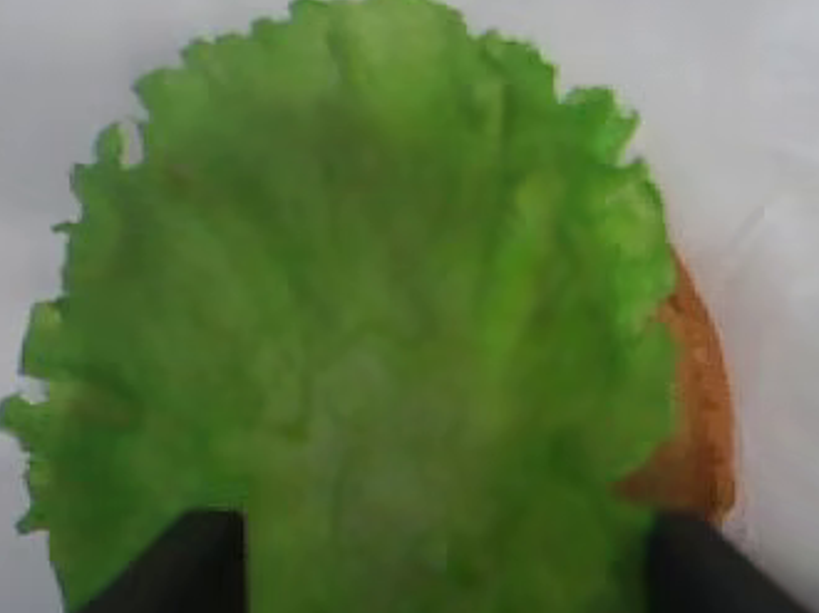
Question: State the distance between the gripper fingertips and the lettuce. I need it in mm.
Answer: Right now, the lettuce is 38 mm from the gripper tips.

